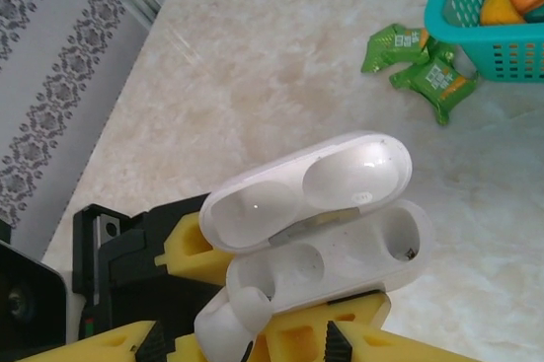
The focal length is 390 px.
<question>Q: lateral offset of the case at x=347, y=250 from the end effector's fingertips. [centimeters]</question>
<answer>right 2.9 cm</answer>
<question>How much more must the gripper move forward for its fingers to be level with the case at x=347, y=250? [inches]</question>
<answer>0.9 in</answer>
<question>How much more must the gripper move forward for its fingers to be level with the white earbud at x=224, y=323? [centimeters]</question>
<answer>0.6 cm</answer>
